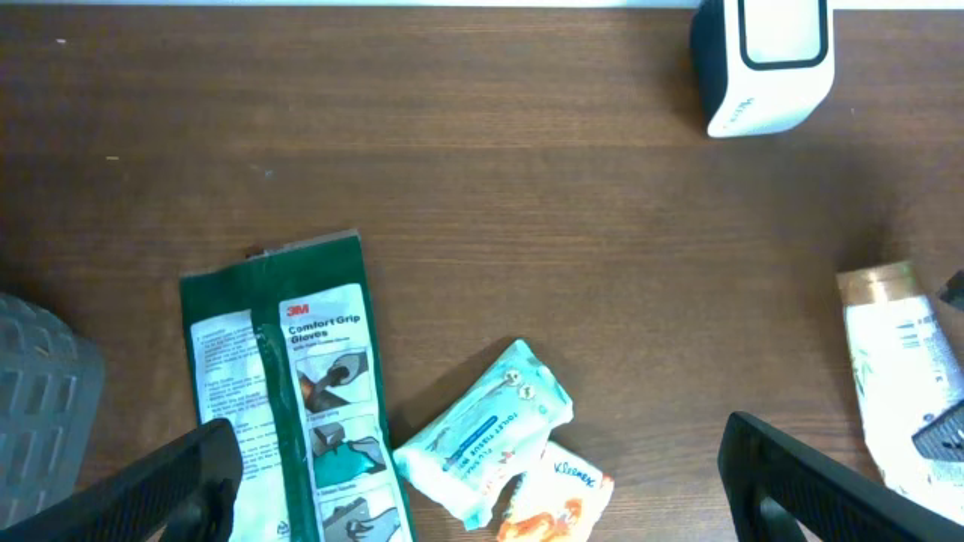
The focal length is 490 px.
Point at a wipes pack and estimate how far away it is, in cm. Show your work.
Location: (479, 444)
Edge pixels: (430, 498), (556, 381)
Size in pixels = √((556 − 430)² + (498 − 381)²) = 172 px
Actual size ≈ 11.5 cm
Depth = focal length × actual size / size in pixels = 490 × 11.5 / 172 = 32.8 cm
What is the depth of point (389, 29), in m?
0.442
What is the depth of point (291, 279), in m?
0.364
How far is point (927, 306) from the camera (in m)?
0.358
